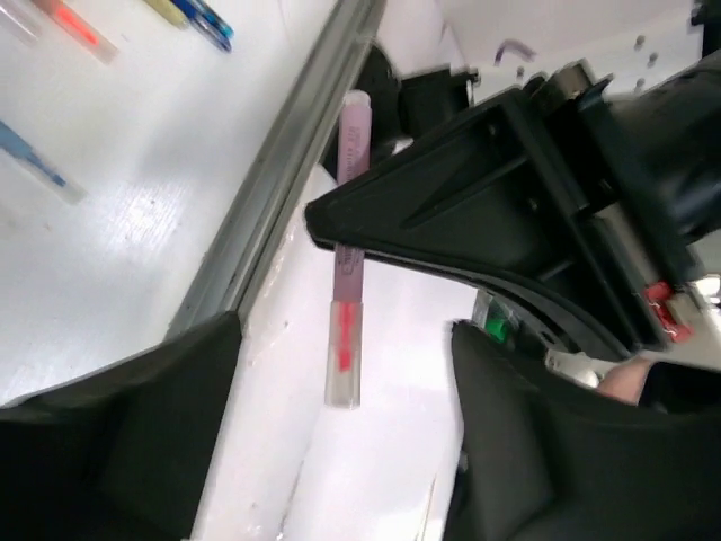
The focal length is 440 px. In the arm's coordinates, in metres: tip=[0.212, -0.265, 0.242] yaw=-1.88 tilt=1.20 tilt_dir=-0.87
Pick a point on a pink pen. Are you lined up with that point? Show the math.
Pink pen: at (354, 147)
Going straight down, the gripper lands at: (65, 303)
Gap right in the picture ~ 0.016 m
Gap up in the picture ~ 0.066 m
Picture right, in the arm's axes = (cos(yaw), sin(yaw)) = (cos(-1.88), sin(-1.88)) = (-0.304, -0.953)
Picture up, in the arm's axes = (-sin(yaw), cos(yaw)) = (0.953, -0.304)
Move = gap right * picture right + gap up * picture up = 0.016 * (-0.304, -0.953) + 0.066 * (0.953, -0.304) = (0.058, -0.035) m
Target = tip + move = (0.212, -0.265) + (0.058, -0.035) = (0.270, -0.300) m
Length of the move = sqrt(0.058**2 + (-0.035)**2) = 0.068 m
Lined up (within 0.02 m)? 0.068 >= 0.02, so no
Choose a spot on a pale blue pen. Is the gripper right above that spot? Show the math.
Pale blue pen: at (14, 143)
Going straight down, the gripper lands at: (65, 303)
Gap right in the picture ~ -0.031 m
Gap up in the picture ~ 0.095 m
Picture right, in the arm's axes = (cos(yaw), sin(yaw)) = (cos(-1.88), sin(-1.88)) = (-0.304, -0.953)
Picture up, in the arm's axes = (-sin(yaw), cos(yaw)) = (0.953, -0.304)
Move = gap right * picture right + gap up * picture up = -0.031 * (-0.304, -0.953) + 0.095 * (0.953, -0.304) = (0.100, 0.001) m
Target = tip + move = (0.212, -0.265) + (0.100, 0.001) = (0.312, -0.264) m
Length of the move = sqrt(0.100**2 + 0.001**2) = 0.100 m
Lined up (within 0.02 m)? 0.100 >= 0.02, so no
